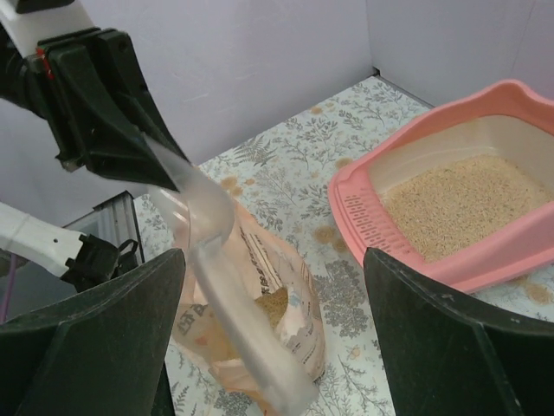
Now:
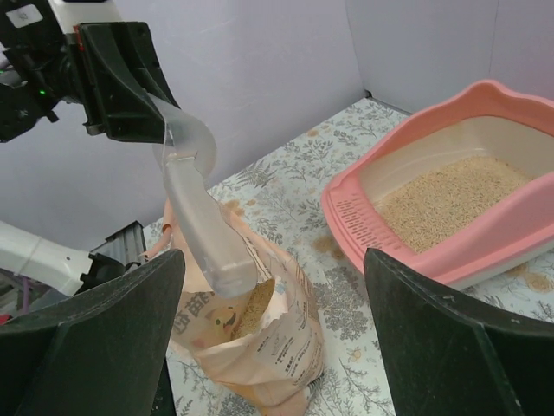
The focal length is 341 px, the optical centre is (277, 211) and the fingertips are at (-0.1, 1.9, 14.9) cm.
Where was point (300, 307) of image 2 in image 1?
[306, 308]
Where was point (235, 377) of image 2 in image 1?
[244, 384]
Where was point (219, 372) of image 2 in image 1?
[231, 381]
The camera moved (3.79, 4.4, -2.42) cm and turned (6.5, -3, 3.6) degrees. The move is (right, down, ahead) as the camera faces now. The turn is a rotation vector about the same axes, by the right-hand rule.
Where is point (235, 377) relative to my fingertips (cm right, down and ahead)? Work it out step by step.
Same point in image 1: (244, 384)
Lens distortion: small
Without the rotation = (244, 384) rotated by (-6.5, 3, -3.6) degrees = (273, 437)
Parallax in y = 437 − 377 = 60 px
Pixels from centre = 437 − 211 = 226 px
Depth = (focal length × move down − pixels from centre × move ahead) ÷ parallax = (341 × 4.4 − 226 × (-2.42)) ÷ 60 = (1500.4 − (-546.92)) ÷ 60 = 2047.32 ÷ 60 = 34.1 cm
Right of the camera = (x − centre x) × depth ÷ focal length = (235 − 277) × 34.1 ÷ 341 = -4.2 cm
Down from the camera = (y − centre y) × depth ÷ focal length = (377 − 211) × 34.1 ÷ 341 = 16.6 cm
From the fingertips = (right, down, depth) − fingertips = (-4.2, 16.6, 34.1) − (-0.1, 1.9, 14.9) = (-4.1, 14.7, 19.2) cm
If I closed now, would that point be between the fingertips? no
